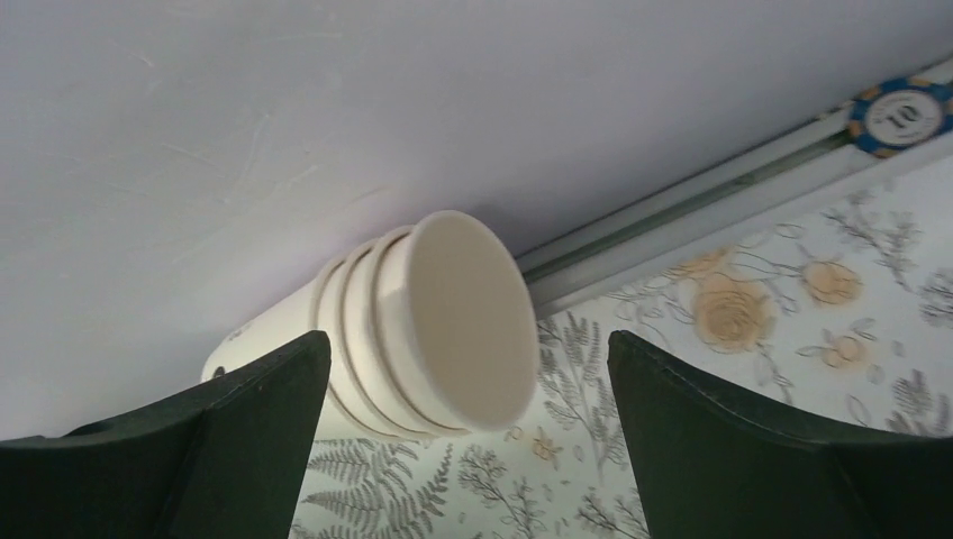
Prompt: How far forward must the end effector still travel before its fingertips come level with the blue poker chip at pixel (902, 112)? Tell me briefly.
Response: Estimated 121 millimetres.

Prompt: What side-to-side motion aligns the claw with the blue poker chip at pixel (902, 112)? Tell me briefly.
Response: Best guess: 201 millimetres to the right.

